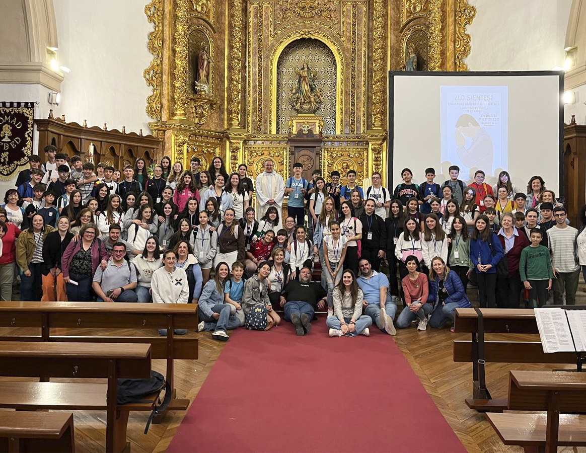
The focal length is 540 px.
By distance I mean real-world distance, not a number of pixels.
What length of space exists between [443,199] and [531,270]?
70.5 inches

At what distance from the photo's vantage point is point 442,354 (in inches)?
226

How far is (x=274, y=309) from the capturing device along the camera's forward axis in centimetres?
734

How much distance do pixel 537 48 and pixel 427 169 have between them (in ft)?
15.3

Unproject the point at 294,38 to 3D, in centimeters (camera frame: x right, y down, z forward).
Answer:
(4, -527, 1514)

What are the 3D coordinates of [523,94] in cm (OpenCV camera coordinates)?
(417, -238, 976)

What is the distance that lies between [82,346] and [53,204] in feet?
16.9

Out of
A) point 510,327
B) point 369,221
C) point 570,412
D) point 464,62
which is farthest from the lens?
point 464,62

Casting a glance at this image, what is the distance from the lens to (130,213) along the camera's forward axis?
7719 mm

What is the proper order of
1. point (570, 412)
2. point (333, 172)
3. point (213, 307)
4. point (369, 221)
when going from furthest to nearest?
point (333, 172)
point (369, 221)
point (213, 307)
point (570, 412)

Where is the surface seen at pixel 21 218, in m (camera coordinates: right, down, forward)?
(-3.72, -0.11, 7.41)

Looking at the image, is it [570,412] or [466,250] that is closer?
[570,412]

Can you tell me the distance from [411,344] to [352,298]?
90 cm

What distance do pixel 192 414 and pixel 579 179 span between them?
29.4 feet

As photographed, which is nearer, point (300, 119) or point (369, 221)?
point (369, 221)

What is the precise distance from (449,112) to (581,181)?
2866 millimetres

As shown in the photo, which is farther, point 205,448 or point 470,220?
point 470,220

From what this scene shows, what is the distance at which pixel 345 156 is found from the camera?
1467 centimetres

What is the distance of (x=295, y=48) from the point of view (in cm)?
1554

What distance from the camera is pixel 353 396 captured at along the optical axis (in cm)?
444

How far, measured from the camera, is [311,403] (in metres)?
4.28

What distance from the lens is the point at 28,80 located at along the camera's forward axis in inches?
399

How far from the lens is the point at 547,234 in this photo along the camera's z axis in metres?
7.18
